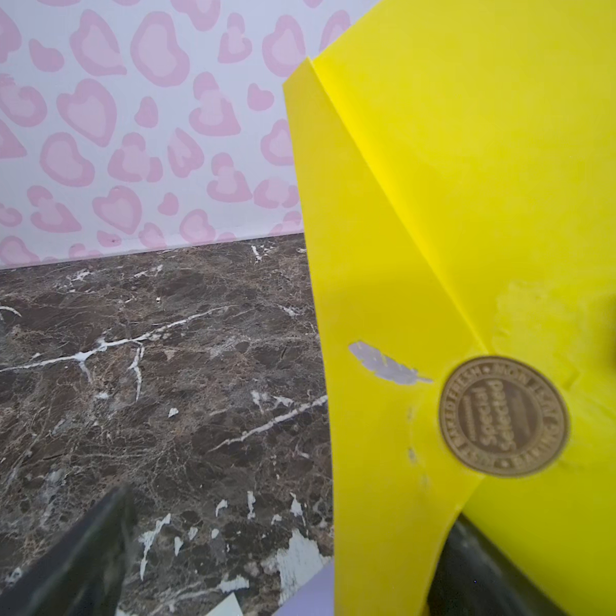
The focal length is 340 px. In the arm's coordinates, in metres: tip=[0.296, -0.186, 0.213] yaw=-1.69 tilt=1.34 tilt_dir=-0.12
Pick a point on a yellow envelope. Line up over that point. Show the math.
Yellow envelope: pixel (536, 150)
Spot straight below the gripper: below the picture
Gap right in the picture: about 0.048 m
Gap up in the picture: about 0.025 m
Picture right, in the arm's axes = (cos(yaw), sin(yaw)) = (cos(-1.69), sin(-1.69)) = (-0.119, -0.993)
Picture up, in the arm's axes = (-sin(yaw), cos(yaw)) = (0.993, -0.119)
Move = gap right * picture right + gap up * picture up = 0.048 * (-0.119, -0.993) + 0.025 * (0.993, -0.119) = (0.019, -0.051) m
Target = tip + move = (0.296, -0.186) + (0.019, -0.051) = (0.315, -0.237) m
Length of the move = sqrt(0.019^2 + (-0.051)^2) = 0.054 m
Lined up already (within 0.02 m)? 0.054 >= 0.02, so no
